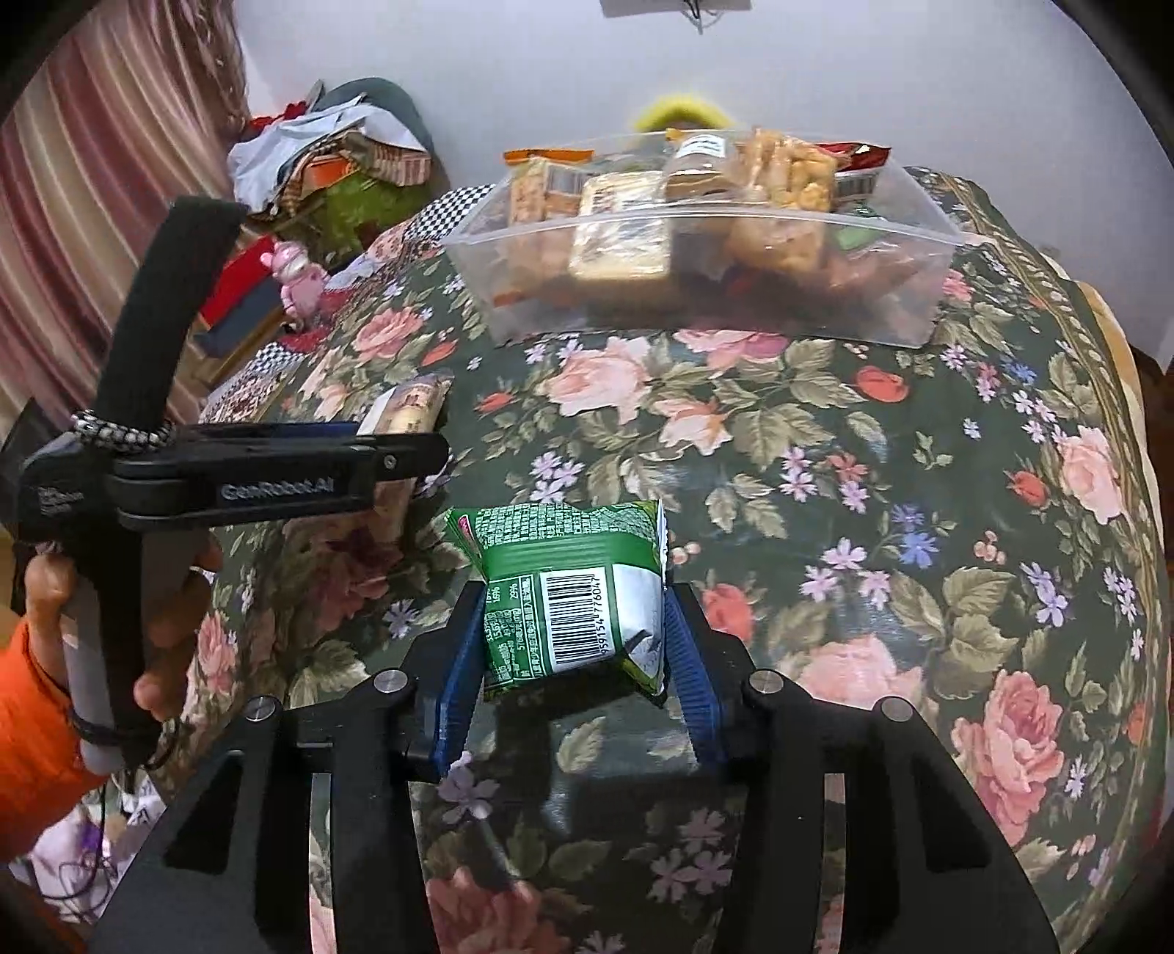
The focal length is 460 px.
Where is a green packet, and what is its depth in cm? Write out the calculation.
Location: (577, 581)
Endpoints: (486, 598), (662, 598)
Size in pixels = 662 - 486 = 176 px
Real size: about 4.3 cm
Depth = focal length * real size / size in pixels = 460 * 4.3 / 176 = 11.2 cm
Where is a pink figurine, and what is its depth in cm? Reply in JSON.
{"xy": [303, 279], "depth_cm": 81.6}
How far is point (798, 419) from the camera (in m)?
0.17
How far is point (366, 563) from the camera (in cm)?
17.9
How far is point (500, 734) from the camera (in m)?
0.12
